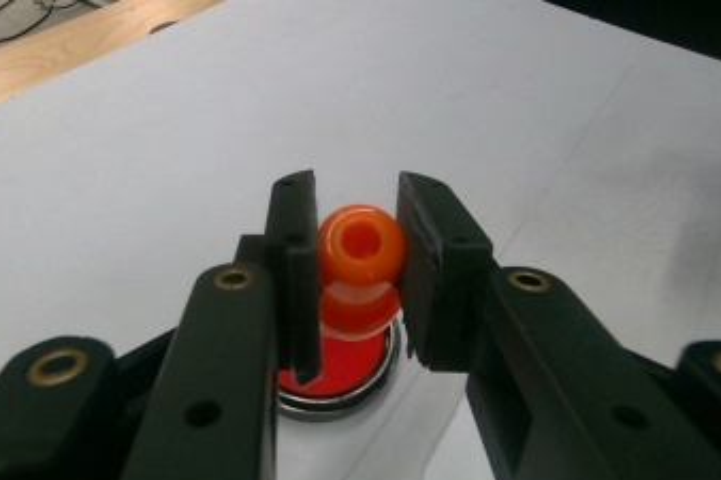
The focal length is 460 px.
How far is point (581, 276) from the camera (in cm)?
23.3
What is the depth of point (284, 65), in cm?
33.0
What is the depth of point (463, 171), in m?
0.275
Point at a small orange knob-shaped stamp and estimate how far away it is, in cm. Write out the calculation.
Location: (359, 233)
Opposite edges: (360, 205), (364, 337)
Apparent size = sqrt((364 - 360)^2 + (337 - 205)^2) = 132 px
Actual size ≈ 3.0 cm
Distance = focal length * actual size / apparent size = 460 * 3.0 / 132 = 10.5 cm
